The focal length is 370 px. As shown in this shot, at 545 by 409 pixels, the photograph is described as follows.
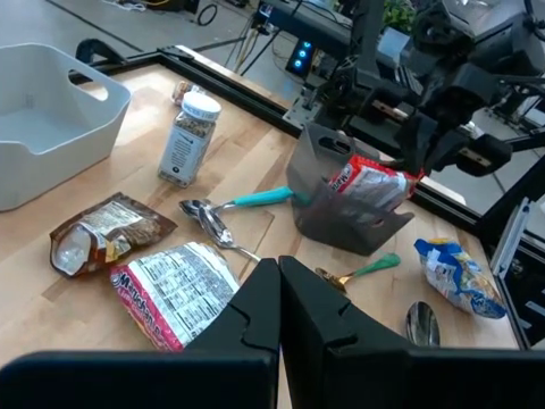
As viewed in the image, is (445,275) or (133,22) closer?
(445,275)

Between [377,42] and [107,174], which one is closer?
[107,174]

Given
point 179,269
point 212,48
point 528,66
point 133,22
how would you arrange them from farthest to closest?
point 212,48 > point 133,22 > point 528,66 > point 179,269

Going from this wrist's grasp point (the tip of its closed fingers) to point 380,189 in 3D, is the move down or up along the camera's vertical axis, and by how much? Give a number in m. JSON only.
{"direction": "up", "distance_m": 0.038}

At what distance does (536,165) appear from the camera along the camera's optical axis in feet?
2.17

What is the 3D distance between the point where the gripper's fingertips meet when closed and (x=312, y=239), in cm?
38.3

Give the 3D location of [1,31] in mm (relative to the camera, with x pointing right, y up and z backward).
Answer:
(-1846, 1183, -2345)

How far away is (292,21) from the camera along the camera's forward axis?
1.12m

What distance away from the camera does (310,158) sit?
0.49 meters

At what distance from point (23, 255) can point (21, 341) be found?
8.0 centimetres

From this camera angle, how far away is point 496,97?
18.17 inches

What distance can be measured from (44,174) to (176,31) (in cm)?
411.1

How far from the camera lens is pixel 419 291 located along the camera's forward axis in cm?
50.4

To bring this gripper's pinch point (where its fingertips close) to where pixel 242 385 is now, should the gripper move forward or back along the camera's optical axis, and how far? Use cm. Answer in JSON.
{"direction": "back", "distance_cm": 7.4}

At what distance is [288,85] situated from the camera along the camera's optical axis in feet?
11.11

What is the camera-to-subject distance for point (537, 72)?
45.9cm

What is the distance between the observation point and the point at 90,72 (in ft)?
1.38

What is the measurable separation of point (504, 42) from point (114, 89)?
468 millimetres

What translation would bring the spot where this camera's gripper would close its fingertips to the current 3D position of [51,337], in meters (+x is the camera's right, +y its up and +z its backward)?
(-0.160, -0.076, -0.141)

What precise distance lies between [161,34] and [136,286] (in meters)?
3.91

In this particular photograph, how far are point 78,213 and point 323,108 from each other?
492 millimetres

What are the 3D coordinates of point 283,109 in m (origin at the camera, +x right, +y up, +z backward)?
(0.020, 0.198, -0.776)

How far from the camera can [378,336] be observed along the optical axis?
63 mm

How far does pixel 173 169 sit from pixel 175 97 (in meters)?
0.22

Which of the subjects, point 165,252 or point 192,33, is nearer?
point 165,252

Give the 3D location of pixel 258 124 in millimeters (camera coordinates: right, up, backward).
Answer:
(-29, 153, -707)

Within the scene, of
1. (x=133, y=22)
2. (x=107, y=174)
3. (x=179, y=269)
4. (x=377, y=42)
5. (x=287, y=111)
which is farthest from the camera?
(x=133, y=22)
